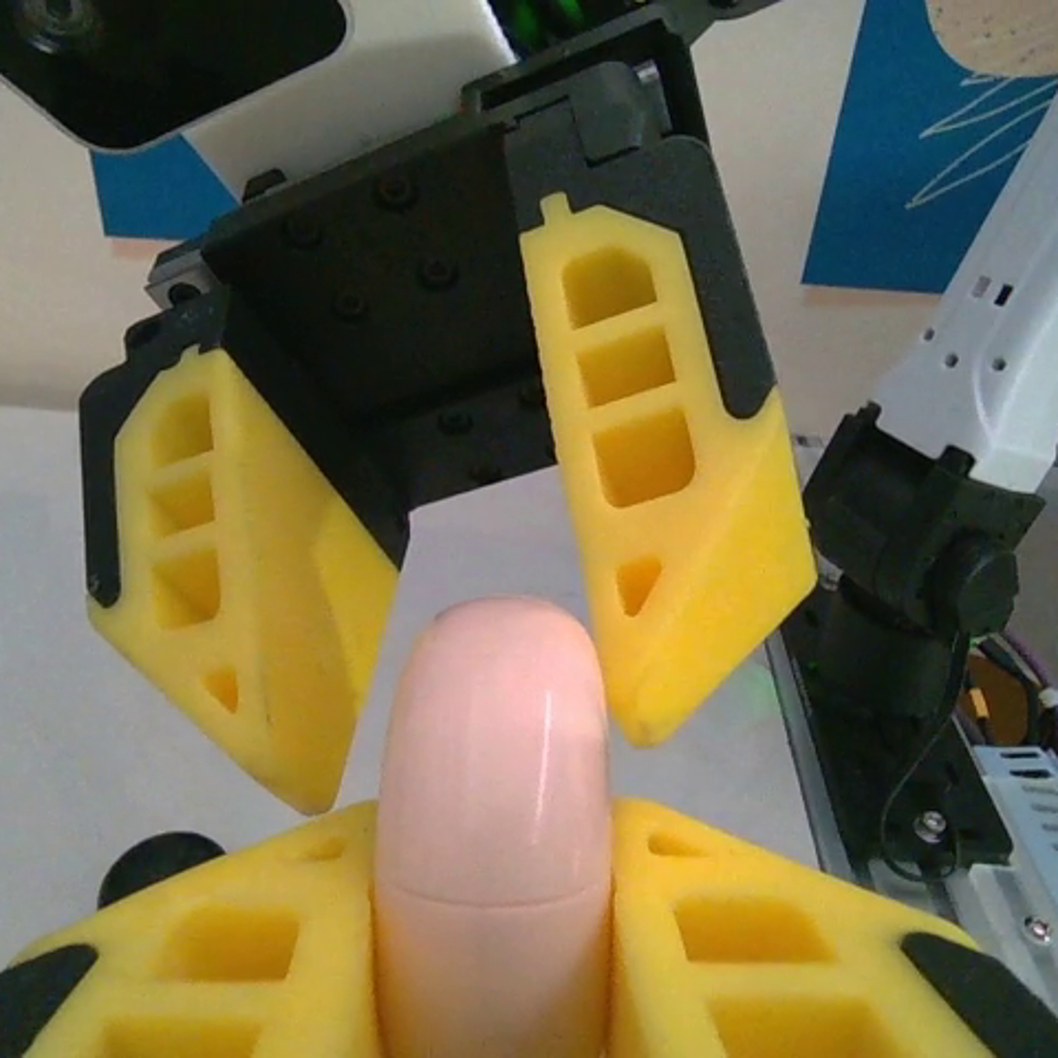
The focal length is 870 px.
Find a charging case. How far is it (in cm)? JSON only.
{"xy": [494, 816], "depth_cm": 6.6}
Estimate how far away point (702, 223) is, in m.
0.102
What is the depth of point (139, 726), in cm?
41.6
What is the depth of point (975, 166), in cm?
59.1
